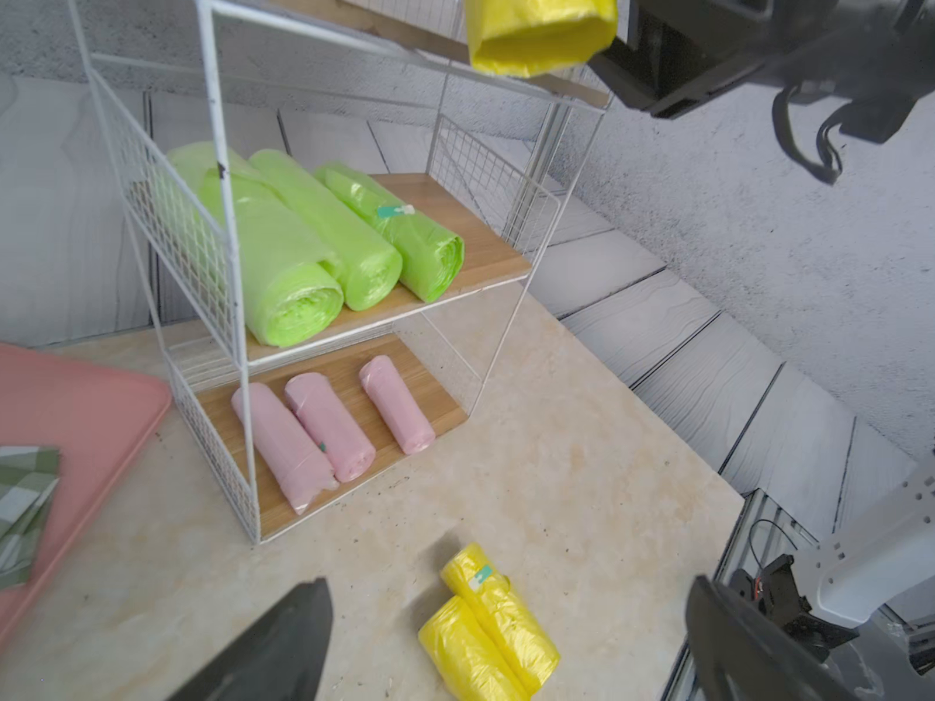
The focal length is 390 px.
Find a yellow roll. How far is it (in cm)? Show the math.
Location: (470, 575)
Edge pixels: (485, 631), (523, 603)
Apparent size = sqrt((523 - 485)**2 + (631 - 603)**2) = 47 px
True size ~ 4.5 cm
Depth = focal length * true size / apparent size = 390 * 4.5 / 47 = 37.3 cm
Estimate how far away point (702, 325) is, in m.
0.735
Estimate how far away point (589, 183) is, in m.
0.793
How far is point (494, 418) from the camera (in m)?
0.610
